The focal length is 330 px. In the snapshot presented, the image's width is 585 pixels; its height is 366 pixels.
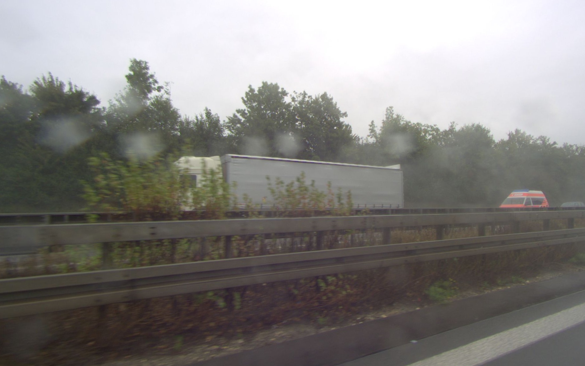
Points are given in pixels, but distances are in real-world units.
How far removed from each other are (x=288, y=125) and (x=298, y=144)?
281 cm

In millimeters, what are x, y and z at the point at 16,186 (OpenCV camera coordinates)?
(-18262, 222, 22167)

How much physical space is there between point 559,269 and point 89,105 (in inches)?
1232

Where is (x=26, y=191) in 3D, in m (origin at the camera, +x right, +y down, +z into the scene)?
(-17.73, 0.58, 22.32)

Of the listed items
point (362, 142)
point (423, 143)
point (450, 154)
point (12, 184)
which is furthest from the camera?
point (450, 154)

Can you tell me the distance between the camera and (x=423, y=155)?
4137cm

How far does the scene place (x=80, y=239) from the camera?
3190 mm

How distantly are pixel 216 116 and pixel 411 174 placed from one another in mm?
17806

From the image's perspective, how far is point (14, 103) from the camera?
77.6 ft

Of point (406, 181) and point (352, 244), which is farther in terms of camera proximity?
point (406, 181)

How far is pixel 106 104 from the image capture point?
1081 inches

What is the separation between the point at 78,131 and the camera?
25.1 meters

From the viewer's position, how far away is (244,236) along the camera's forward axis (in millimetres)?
3980

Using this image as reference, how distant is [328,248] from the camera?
4318mm

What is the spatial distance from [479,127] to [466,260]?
52.2m

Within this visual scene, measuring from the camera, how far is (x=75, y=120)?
81.3 ft

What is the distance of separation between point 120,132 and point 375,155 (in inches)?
1120

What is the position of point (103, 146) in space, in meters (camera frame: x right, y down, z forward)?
(-14.43, -2.72, 25.51)

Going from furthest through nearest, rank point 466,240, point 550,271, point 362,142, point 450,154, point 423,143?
point 450,154, point 423,143, point 362,142, point 550,271, point 466,240

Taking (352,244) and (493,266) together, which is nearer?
(352,244)

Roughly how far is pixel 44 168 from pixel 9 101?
4953 mm

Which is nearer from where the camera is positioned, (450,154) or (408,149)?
(408,149)

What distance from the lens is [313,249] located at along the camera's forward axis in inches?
168
